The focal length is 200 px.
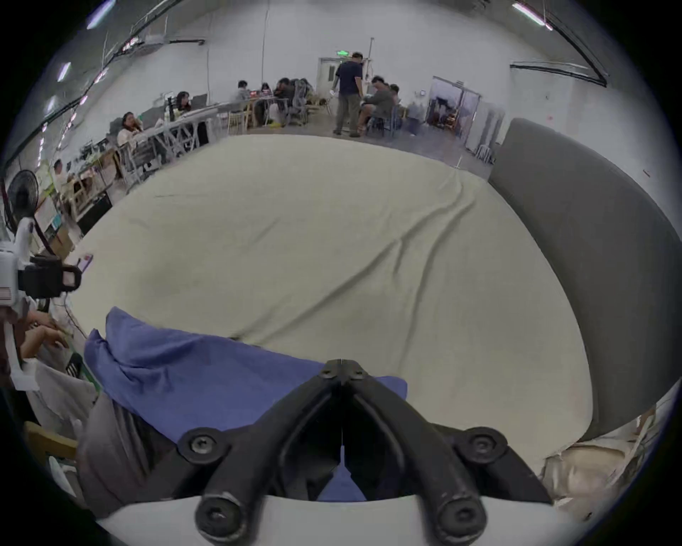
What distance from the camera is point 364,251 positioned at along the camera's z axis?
0.428 meters

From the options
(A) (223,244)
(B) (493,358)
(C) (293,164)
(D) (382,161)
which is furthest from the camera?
(D) (382,161)

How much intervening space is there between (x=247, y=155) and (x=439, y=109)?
25.695ft

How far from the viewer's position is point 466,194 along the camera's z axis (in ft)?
2.474

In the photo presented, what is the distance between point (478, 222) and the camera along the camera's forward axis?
0.593 m

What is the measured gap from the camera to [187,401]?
195 mm

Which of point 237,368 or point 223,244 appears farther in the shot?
point 223,244

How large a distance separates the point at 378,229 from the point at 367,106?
379.9 cm

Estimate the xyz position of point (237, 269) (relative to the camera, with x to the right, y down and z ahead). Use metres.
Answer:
(-0.203, -0.007, 0.364)

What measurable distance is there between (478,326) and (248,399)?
1.358 ft

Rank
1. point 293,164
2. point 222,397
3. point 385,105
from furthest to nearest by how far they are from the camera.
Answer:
point 385,105 > point 293,164 > point 222,397

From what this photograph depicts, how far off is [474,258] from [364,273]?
31.5 centimetres

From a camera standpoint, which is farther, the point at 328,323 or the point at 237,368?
the point at 328,323

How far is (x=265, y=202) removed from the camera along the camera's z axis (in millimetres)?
528

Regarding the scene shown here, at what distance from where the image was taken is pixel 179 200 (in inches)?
20.62

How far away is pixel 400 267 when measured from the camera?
408mm

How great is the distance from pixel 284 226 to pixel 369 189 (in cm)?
32.9

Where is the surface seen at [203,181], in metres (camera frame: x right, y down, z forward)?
(-0.543, -0.361, 0.620)

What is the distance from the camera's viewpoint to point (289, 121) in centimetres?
367.2

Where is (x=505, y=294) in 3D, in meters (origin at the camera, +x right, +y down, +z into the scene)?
(0.404, 0.052, 0.388)

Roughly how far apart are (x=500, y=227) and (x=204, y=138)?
3627mm

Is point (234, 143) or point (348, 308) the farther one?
point (234, 143)

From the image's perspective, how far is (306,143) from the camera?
99.9cm
